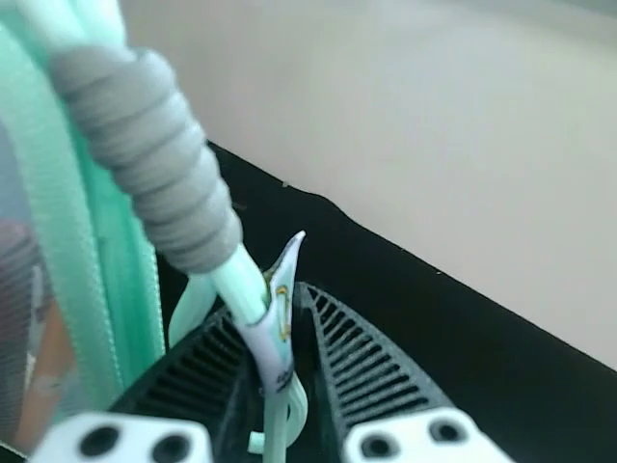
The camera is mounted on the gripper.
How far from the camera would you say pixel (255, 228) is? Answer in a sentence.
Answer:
The camera sees pixel (255, 228) at a depth of 402 mm.
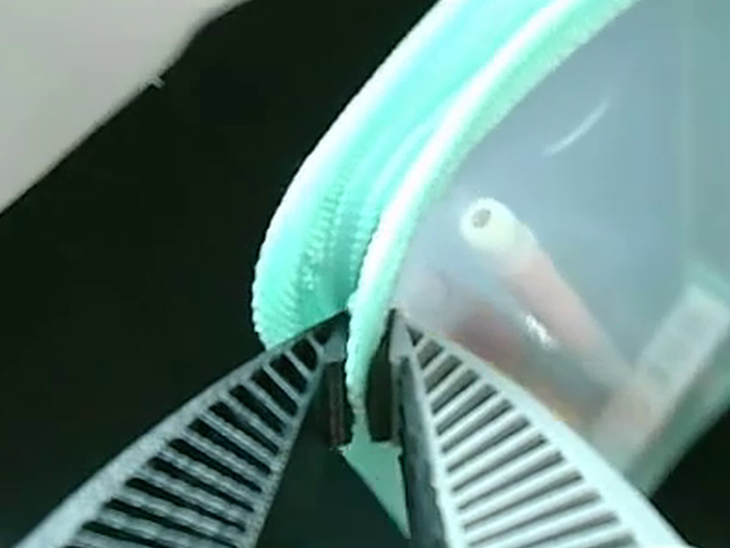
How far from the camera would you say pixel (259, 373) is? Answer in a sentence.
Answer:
The camera sees pixel (259, 373) at a depth of 120 mm.
